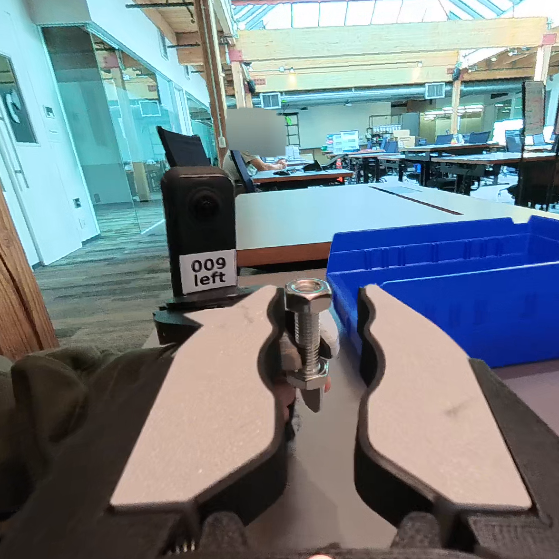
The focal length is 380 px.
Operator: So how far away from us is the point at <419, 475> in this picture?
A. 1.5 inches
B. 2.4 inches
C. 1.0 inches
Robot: B.
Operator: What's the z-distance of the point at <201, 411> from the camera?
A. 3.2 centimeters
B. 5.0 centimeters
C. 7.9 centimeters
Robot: C.
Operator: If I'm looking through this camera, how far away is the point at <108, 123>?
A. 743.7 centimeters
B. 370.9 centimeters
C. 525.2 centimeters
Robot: C.
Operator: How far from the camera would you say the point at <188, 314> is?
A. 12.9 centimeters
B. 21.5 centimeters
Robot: B.
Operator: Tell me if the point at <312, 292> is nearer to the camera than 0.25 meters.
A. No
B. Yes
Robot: B.
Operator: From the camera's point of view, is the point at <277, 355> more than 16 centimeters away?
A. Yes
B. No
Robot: B.
